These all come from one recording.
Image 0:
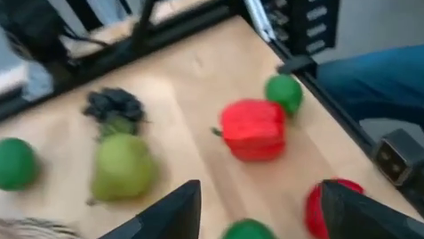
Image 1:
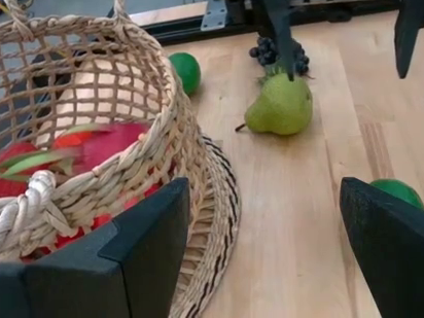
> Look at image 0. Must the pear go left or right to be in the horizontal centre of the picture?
right
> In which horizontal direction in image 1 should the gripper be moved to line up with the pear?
right
